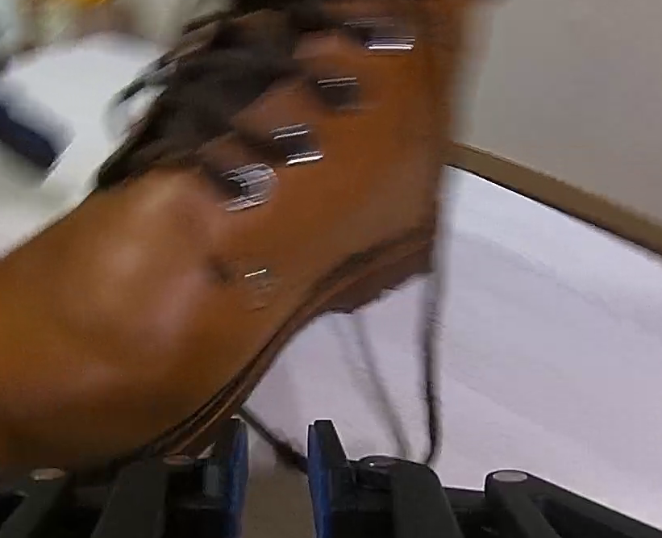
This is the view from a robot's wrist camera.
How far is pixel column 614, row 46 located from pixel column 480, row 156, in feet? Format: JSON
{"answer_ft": 1.9}
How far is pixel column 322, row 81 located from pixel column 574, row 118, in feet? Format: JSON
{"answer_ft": 5.8}
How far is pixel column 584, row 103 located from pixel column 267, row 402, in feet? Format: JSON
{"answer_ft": 5.7}
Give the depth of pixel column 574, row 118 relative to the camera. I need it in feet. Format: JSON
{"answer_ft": 5.6}
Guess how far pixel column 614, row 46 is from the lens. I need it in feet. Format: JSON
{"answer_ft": 5.0}
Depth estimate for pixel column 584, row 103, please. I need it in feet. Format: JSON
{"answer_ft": 5.4}
